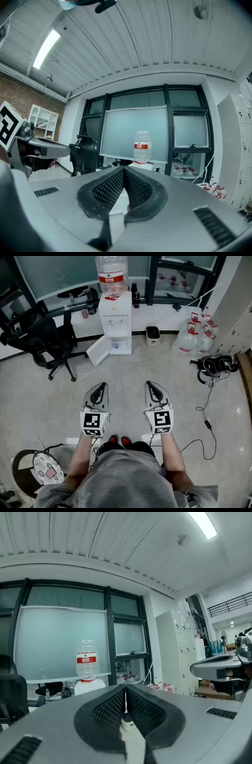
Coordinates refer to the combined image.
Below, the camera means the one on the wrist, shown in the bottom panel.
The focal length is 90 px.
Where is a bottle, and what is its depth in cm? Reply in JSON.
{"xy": [86, 664], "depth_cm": 78.5}
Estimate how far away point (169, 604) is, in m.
2.227
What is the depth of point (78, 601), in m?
1.483
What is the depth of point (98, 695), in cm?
7.8
